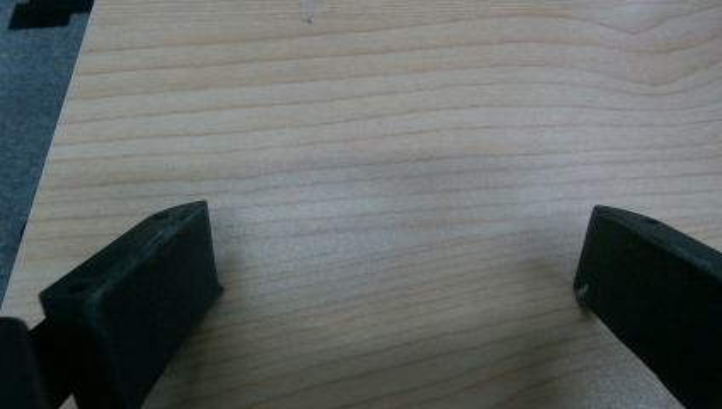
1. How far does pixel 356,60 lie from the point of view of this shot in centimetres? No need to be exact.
The camera's distance to pixel 356,60 comes out to 13 centimetres.
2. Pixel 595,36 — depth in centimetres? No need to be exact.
Pixel 595,36 appears at a camera distance of 13 centimetres.
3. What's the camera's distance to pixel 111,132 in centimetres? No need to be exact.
In this image, the depth of pixel 111,132 is roughly 11 centimetres.
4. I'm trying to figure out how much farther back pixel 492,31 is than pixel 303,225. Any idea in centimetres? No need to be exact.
Depth-wise, pixel 492,31 exceeds pixel 303,225 by 3 centimetres.
